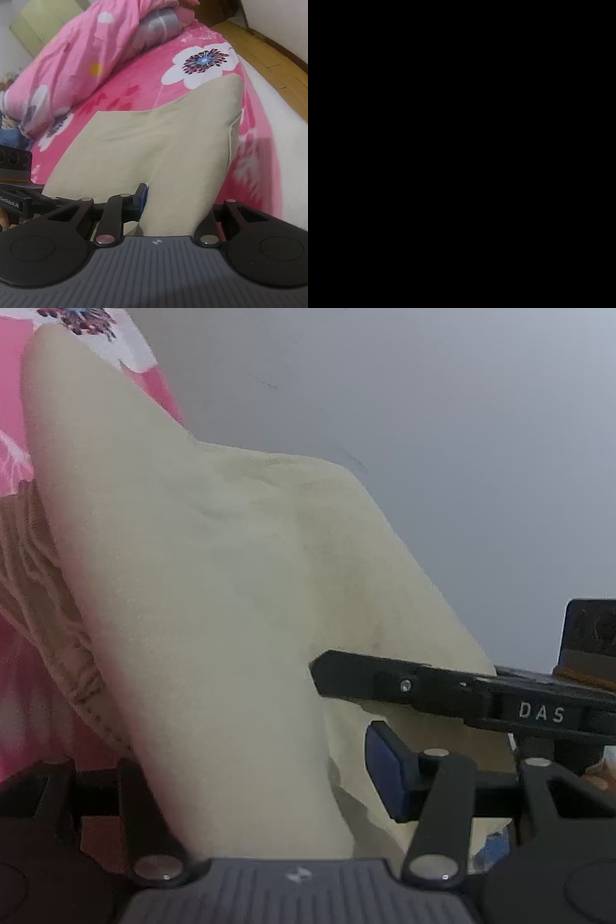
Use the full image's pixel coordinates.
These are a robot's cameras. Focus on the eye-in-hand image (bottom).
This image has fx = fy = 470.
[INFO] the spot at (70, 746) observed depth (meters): 0.152
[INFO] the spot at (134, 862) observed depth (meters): 0.059
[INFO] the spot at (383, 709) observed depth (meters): 0.201
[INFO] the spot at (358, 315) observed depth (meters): 0.889
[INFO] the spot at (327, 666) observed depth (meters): 0.190
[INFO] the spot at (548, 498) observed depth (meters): 0.904
